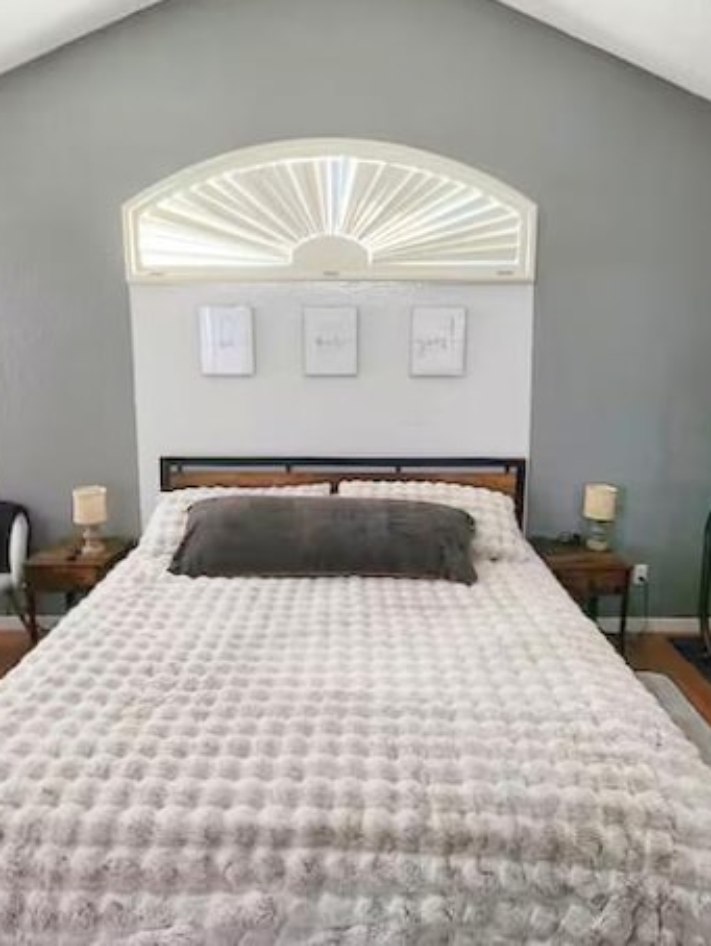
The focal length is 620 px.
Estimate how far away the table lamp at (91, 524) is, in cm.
290.4
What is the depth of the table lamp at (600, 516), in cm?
292.0
